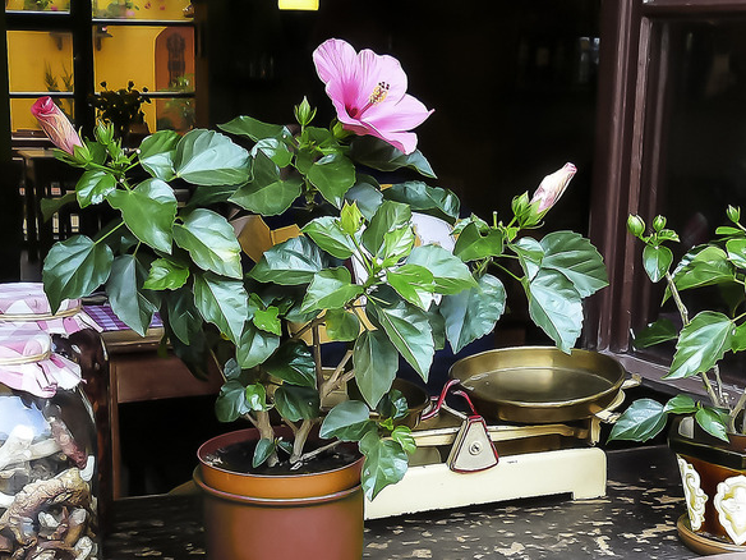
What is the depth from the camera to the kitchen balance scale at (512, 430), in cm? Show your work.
Edge pixels: (364, 504), (607, 482)
True span parallel to the image plane ≈ 33.8 cm
Span in pixels = √((607 - 364)² + (504 - 482)²) = 244 px
Focal length ≈ 930 px
Depth = focal length · true span / span in pixels = 930 · 33.8 / 244 = 128.8 cm
